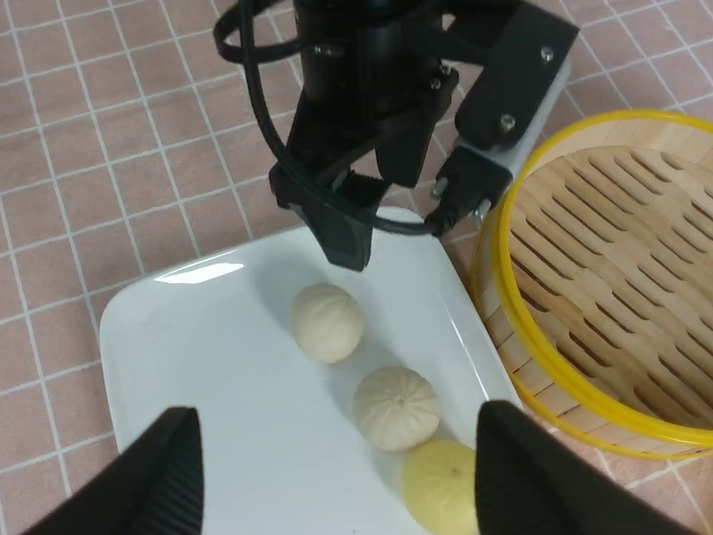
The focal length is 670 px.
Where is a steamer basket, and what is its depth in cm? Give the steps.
Pixel: (622, 273)
Edges: (622, 111), (622, 453)
Apparent size = 453 − 111 = 342 px
Physical size ≈ 22.7 cm
Depth = focal length × physical size ÷ apparent size = 670 × 22.7 ÷ 342 = 44.5 cm
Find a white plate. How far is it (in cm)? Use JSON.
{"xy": [199, 350], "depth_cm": 44.5}
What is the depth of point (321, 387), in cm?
44.0
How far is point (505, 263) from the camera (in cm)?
41.3
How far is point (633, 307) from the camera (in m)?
0.45
